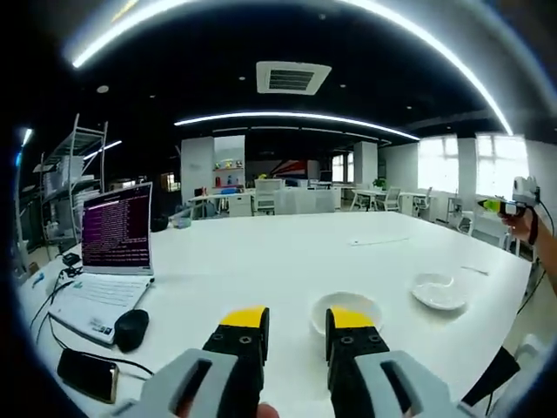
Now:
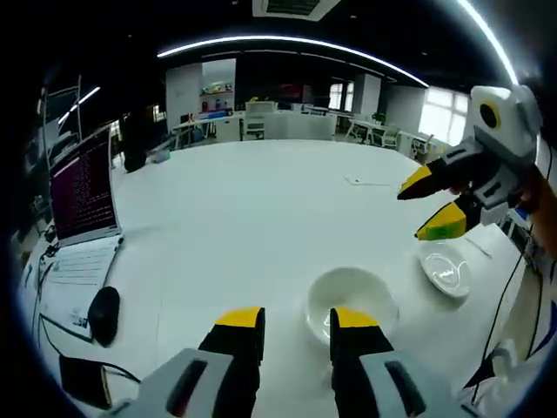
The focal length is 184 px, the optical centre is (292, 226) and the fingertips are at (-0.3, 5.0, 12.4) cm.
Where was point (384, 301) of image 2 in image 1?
[380, 318]
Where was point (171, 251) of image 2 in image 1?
[201, 293]
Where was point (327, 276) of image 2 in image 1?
[328, 298]
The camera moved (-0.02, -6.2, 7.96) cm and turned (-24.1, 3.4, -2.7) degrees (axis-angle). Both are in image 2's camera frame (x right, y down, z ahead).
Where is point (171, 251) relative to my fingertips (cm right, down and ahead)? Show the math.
Match in image 1: (201, 293)
Lens distortion: too large to triangulate
Depth by eye ~ 27.7 cm
Right of the camera ~ -21.9 cm
Down from the camera ~ 4.5 cm
From the fingertips = (right, down, depth) - fingertips = (-21.9, 4.5, 27.7) - (-0.3, 5.0, 12.4) = (-21.6, -0.5, 15.3) cm
Would closing now pinch that exact spot? no
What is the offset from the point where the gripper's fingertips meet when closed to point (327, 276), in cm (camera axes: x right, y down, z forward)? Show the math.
Match in image 1: (328, 298)
Lens distortion: small
Without the rotation = (328, 298) rotated by (24.1, -3.4, 2.7) degrees = (313, 218)
Disparity in y = 218 - 276 = -58 px
Pixels from centre = 218 - 226 = -8 px
Depth = (focal length * move down - pixels from centre * move ahead) / disparity = (184 * (-6.2) - (-8) * 7.96) / (-58) = (-1140.8 - (-63.68)) / (-58) = -1077.12 / (-58) = 18.6 cm
Right of the camera ~ 3.7 cm
Down from the camera ~ 5.3 cm
From the fingertips = (right, down, depth) - fingertips = (3.7, 5.3, 18.6) - (-0.3, 5.0, 12.4) = (4.0, 0.3, 6.2) cm
Would closing now pinch that exact spot? no
